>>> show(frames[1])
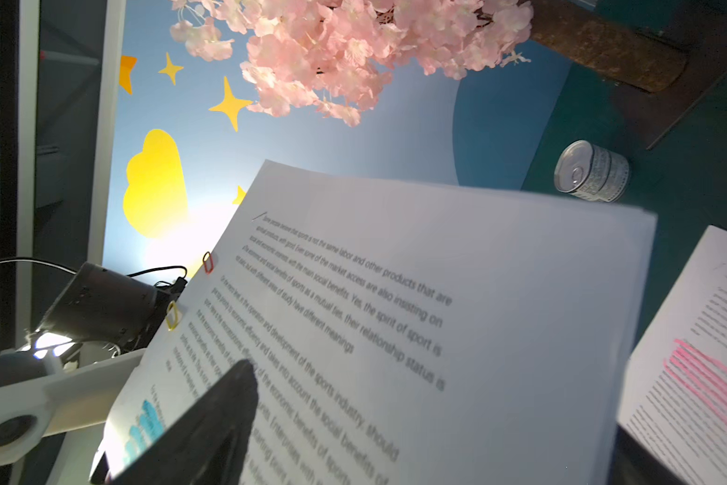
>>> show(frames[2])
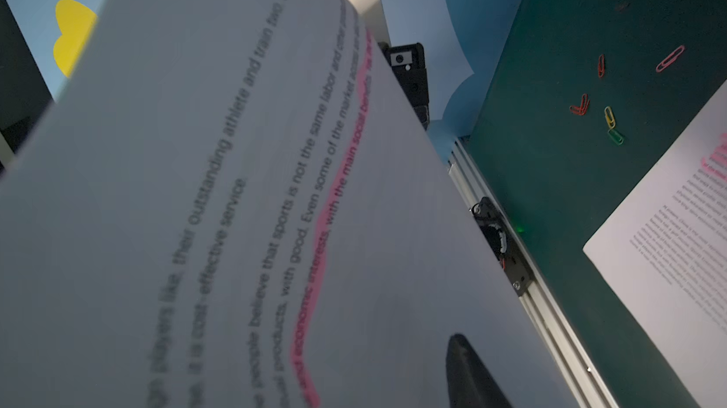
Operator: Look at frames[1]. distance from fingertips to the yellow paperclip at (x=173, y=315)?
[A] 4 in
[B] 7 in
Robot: B
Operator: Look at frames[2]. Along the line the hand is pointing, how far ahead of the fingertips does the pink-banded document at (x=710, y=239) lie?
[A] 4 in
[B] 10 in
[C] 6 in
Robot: C
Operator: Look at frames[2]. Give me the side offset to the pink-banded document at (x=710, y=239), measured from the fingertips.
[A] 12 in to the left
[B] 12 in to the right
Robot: B
